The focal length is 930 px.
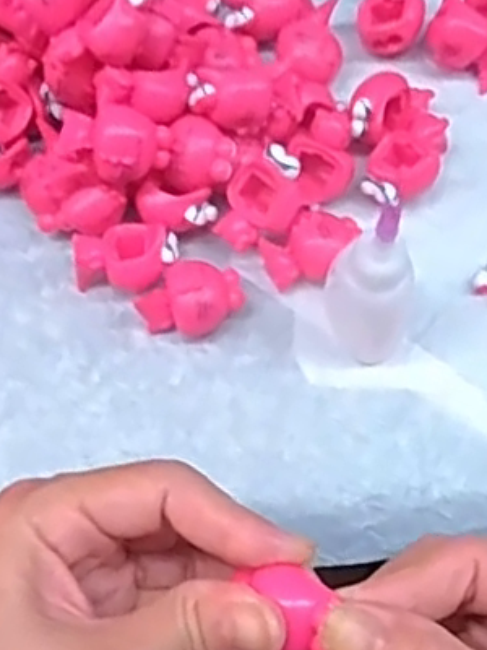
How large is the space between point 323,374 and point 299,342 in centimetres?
1.5

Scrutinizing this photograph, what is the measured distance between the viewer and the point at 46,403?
0.33m

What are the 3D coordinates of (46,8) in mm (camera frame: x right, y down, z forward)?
(-65, -102, 317)

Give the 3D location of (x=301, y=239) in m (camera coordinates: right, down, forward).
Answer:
(0.020, -0.029, 0.333)

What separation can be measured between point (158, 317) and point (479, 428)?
0.391 feet

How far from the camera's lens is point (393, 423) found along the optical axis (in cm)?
32.4

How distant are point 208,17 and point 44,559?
8.85 inches

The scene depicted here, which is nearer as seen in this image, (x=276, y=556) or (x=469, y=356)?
(x=276, y=556)

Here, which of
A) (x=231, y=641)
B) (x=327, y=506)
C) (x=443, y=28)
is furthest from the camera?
(x=443, y=28)

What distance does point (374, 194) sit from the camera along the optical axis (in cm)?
34.3

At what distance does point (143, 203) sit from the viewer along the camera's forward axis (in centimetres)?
33.8

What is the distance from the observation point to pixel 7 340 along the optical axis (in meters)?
0.34

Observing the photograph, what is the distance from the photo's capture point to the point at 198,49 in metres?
0.34

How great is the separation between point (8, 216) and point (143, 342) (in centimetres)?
7.2

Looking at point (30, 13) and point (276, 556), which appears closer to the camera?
point (276, 556)

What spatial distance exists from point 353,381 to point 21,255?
0.13m

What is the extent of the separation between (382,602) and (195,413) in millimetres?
118

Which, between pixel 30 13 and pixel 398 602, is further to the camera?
pixel 30 13

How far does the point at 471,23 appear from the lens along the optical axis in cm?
35.6

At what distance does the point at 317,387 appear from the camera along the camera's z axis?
1.084ft

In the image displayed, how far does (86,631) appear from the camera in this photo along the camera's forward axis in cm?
21.5

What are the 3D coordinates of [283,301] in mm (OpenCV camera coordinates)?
(15, -8, 342)

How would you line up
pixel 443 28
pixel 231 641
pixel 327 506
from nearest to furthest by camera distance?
pixel 231 641 → pixel 327 506 → pixel 443 28
